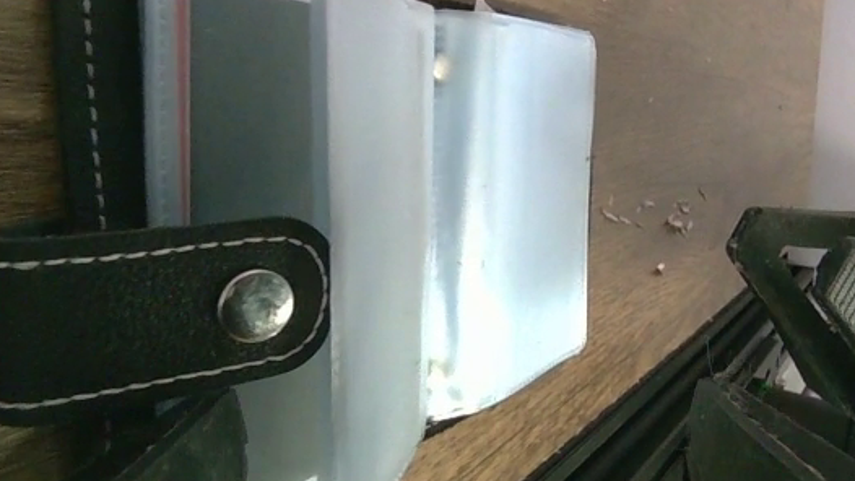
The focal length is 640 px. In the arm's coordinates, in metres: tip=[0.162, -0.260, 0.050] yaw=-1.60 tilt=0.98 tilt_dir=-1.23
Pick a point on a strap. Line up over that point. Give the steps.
Strap: at (96, 320)
Where the gripper would land: (467, 424)
Gap right in the picture ~ -0.042 m
Gap up in the picture ~ 0.024 m
Picture right, in the arm's axes = (cos(yaw), sin(yaw)) = (cos(-1.60), sin(-1.60)) = (-0.029, -1.000)
Picture up, in the arm's axes = (-sin(yaw), cos(yaw)) = (1.000, -0.029)
Move = gap right * picture right + gap up * picture up = -0.042 * (-0.029, -1.000) + 0.024 * (1.000, -0.029) = (0.025, 0.041) m
New position = tip + move = (0.162, -0.260) + (0.025, 0.041) = (0.187, -0.219) m
Distance to move = sqrt(0.025**2 + 0.041**2) = 0.048 m
Lined up before moving (within 0.02 m)? 0.048 >= 0.02, so no
